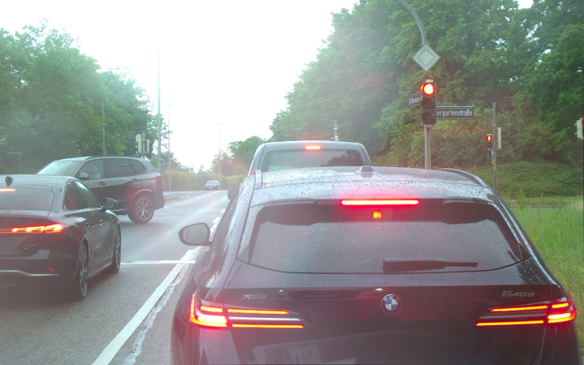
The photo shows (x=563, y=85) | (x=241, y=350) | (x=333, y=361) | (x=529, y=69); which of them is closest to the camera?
(x=333, y=361)

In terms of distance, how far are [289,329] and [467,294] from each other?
72cm

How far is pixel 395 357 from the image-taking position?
4133 mm

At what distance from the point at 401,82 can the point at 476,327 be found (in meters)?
65.2

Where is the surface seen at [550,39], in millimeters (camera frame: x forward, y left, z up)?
(52148, -13056, 6944)

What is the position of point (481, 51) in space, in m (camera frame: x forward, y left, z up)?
(61.88, -11.35, 7.53)

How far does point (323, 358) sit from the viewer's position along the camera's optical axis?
4139mm

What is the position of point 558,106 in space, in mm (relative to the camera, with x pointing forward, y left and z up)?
(50533, -12999, 3510)

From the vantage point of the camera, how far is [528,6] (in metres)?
60.7

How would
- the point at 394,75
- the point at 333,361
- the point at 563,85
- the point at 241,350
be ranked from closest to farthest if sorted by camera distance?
the point at 333,361, the point at 241,350, the point at 563,85, the point at 394,75

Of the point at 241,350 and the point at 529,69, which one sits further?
the point at 529,69

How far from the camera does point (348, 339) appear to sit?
4.18 m

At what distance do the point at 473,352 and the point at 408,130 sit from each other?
5208cm

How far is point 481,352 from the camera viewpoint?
4.12 metres

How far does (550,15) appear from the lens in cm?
5209

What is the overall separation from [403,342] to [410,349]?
4cm

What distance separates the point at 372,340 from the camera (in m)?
4.16

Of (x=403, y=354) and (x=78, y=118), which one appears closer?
(x=403, y=354)

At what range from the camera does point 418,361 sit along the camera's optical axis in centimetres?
410

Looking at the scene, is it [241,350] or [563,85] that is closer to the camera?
[241,350]

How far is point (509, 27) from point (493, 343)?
5729 cm

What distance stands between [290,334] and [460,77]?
56.3 meters

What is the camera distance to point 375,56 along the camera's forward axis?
222ft
